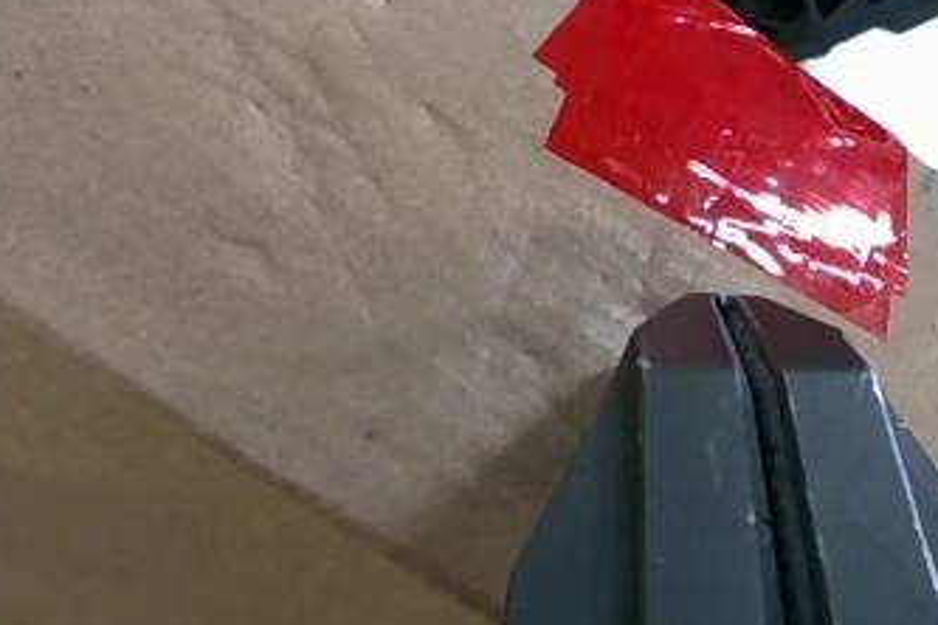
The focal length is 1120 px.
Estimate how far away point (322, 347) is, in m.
0.09
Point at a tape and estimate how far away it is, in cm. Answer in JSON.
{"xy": [725, 130], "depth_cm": 12.9}
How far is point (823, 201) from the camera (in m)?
0.13
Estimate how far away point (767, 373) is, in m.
0.08
